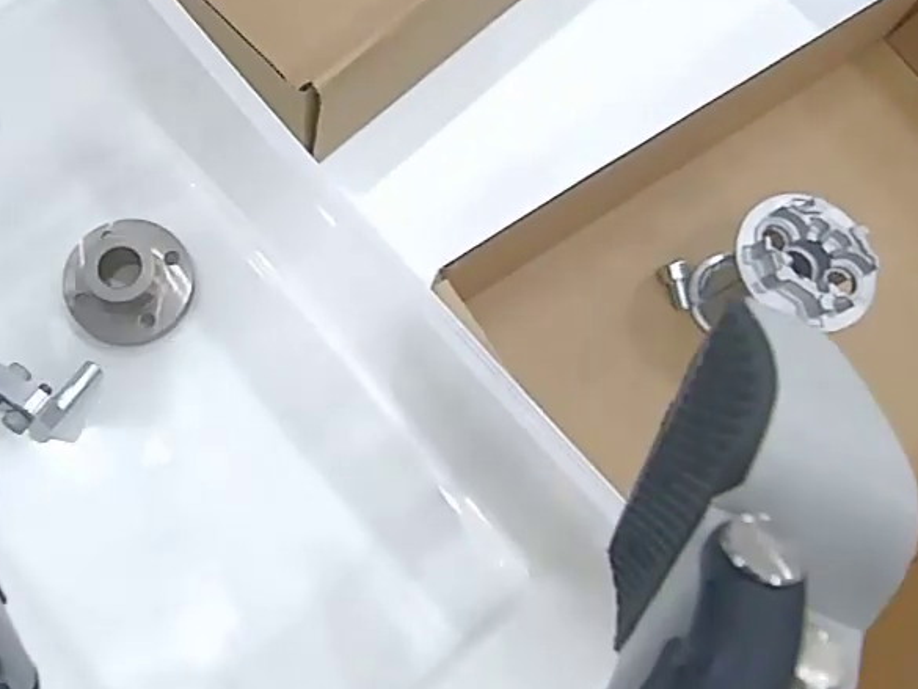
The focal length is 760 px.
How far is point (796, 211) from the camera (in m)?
0.29
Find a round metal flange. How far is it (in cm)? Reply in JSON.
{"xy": [129, 275], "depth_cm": 32.8}
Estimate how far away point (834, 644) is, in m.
0.08
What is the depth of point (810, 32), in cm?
38.7
